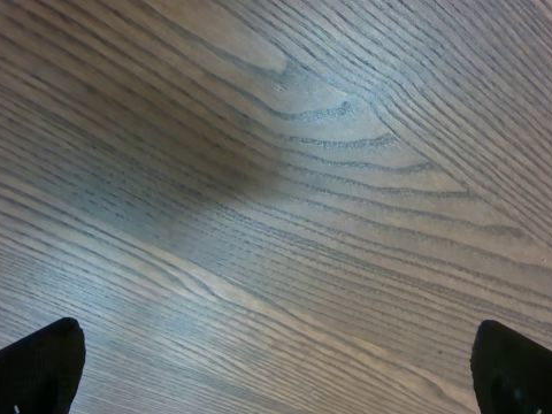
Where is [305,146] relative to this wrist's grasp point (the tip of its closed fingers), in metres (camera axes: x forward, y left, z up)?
(0.107, -0.017, 0.066)

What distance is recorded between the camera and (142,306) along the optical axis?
0.224 m

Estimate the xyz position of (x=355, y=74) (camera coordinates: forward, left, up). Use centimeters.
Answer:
(19.2, -4.1, 6.8)

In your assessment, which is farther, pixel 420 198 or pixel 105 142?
pixel 420 198

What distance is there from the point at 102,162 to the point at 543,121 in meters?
0.247

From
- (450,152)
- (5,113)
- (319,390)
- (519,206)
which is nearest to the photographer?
(5,113)

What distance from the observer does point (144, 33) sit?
171 millimetres

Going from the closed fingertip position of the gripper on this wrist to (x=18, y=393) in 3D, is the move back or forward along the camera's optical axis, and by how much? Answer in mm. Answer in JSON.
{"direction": "back", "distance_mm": 24}

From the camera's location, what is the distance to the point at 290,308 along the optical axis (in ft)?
0.787

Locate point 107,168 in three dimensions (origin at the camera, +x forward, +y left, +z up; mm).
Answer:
(191, 87, 20)

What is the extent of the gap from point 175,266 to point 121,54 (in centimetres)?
11.5

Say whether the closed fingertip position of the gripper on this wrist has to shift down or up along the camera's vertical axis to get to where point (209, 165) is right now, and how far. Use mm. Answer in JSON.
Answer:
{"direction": "up", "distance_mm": 56}

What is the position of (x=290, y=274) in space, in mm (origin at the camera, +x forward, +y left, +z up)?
(230, -9, -41)

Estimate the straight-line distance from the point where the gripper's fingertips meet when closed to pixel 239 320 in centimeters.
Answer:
14.9

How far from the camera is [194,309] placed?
0.230 m

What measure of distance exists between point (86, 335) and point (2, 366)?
6.99 inches

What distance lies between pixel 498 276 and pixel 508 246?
23mm

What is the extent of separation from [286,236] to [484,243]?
13.1cm

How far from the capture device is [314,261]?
229mm

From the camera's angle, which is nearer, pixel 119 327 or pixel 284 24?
pixel 284 24

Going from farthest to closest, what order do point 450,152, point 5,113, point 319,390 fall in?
1. point 319,390
2. point 450,152
3. point 5,113

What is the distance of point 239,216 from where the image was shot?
212 mm

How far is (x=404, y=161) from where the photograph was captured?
0.213 m

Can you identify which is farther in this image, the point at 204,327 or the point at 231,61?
the point at 204,327

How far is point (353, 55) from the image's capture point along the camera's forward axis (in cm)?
18.8

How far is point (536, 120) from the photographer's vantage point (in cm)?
21.5

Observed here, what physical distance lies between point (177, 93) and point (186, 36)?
27 millimetres
